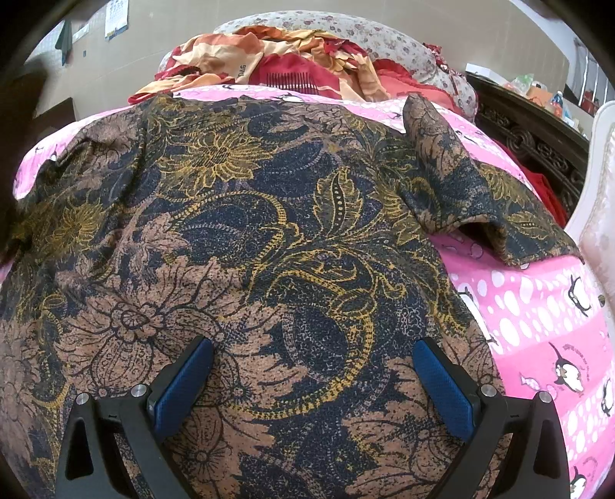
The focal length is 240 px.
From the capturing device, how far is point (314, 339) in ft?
0.353

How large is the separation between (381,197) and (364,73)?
0.706m

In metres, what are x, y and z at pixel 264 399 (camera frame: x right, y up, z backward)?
(-0.020, -0.055, -0.091)

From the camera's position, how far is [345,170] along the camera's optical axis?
6.63 inches

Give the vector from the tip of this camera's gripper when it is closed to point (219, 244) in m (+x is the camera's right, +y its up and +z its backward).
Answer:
(-0.055, 0.053, -0.004)

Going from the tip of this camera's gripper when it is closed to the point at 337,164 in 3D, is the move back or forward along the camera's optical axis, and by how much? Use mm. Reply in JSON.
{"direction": "forward", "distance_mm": 41}

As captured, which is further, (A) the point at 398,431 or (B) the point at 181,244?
(B) the point at 181,244

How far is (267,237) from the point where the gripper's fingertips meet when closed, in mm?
64

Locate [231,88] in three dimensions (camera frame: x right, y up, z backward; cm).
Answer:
(-13.6, 32.1, -30.7)

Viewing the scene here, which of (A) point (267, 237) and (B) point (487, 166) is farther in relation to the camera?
(B) point (487, 166)

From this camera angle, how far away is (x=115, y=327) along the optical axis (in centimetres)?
9.4

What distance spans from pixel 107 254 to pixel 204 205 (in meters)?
0.082

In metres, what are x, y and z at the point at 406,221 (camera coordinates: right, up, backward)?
(0.070, 0.036, -0.158)

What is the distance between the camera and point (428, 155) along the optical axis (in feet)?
0.496

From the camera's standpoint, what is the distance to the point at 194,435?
77 mm

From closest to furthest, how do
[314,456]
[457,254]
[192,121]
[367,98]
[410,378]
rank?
[314,456] < [410,378] < [457,254] < [192,121] < [367,98]

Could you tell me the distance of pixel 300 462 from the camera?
7.4 centimetres

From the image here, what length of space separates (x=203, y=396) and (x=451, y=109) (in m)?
0.962

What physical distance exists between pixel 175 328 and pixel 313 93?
0.679m

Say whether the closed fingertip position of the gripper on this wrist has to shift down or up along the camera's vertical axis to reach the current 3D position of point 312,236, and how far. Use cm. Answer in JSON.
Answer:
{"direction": "up", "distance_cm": 5.8}

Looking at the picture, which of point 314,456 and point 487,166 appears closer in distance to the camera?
point 314,456

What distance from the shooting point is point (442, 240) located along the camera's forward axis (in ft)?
0.540

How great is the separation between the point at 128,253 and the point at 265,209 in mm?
102

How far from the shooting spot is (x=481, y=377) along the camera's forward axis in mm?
88

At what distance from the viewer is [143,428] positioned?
4.5 cm

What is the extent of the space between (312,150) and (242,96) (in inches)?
7.42

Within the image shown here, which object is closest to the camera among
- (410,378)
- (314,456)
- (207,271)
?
(314,456)
